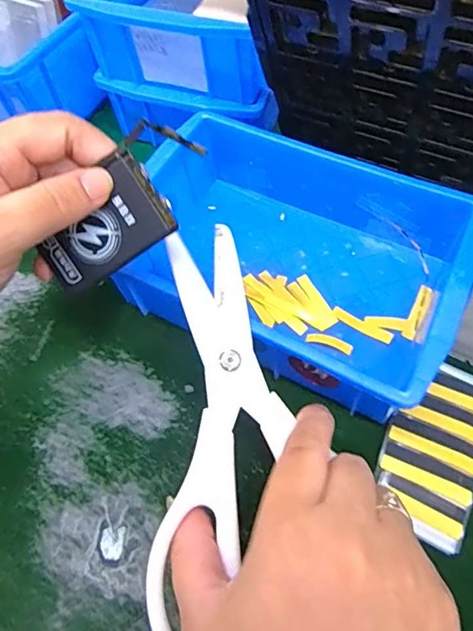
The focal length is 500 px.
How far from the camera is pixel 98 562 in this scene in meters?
0.27

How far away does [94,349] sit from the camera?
323 mm

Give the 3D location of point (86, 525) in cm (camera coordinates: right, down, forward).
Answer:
(-7.6, 10.5, 27.5)

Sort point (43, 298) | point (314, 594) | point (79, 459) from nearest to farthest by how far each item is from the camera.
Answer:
point (314, 594) → point (79, 459) → point (43, 298)

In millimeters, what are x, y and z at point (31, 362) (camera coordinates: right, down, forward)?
(-126, 26, 322)

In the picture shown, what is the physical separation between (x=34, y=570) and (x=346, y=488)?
0.558 ft

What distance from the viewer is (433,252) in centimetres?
31.6

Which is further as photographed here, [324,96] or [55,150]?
[324,96]

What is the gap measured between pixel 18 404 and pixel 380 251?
24.5 cm

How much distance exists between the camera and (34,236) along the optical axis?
0.645 feet

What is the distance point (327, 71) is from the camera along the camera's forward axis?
27.6 centimetres

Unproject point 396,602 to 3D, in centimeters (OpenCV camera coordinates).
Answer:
(5.0, 8.7, 16.3)

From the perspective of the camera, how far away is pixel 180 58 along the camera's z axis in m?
0.33

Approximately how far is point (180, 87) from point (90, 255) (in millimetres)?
181

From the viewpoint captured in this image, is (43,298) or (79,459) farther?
(43,298)

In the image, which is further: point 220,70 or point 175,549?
point 220,70

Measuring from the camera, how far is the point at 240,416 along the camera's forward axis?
0.23m

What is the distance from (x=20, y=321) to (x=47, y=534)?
0.13 meters

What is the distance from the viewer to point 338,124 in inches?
13.39

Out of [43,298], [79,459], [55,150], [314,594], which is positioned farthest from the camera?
[43,298]

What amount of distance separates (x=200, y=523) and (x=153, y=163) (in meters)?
0.21

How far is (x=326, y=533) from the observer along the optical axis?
0.17 m

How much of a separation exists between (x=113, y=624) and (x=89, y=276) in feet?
0.53
